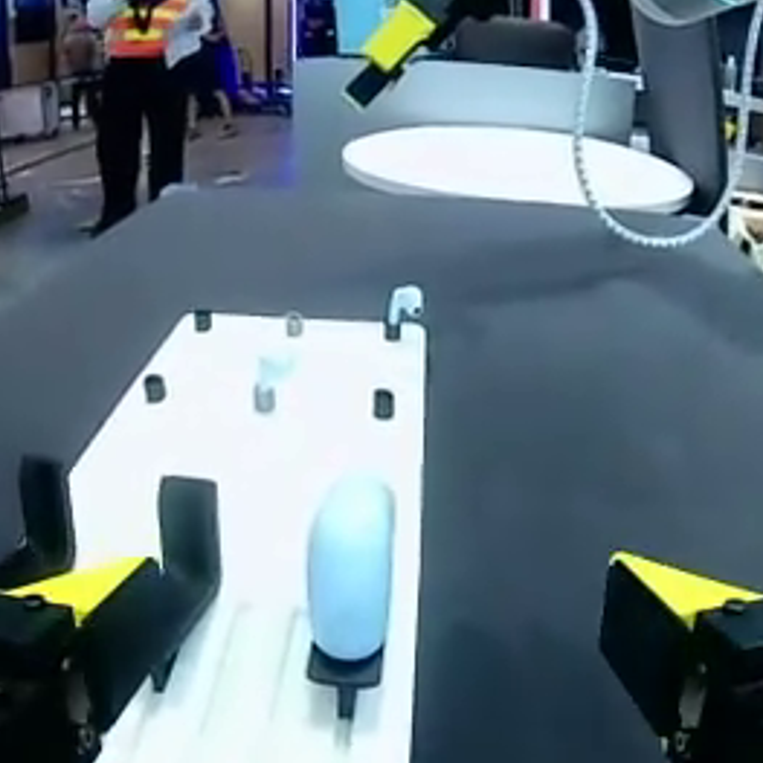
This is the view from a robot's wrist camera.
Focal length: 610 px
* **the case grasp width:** 2.3 cm
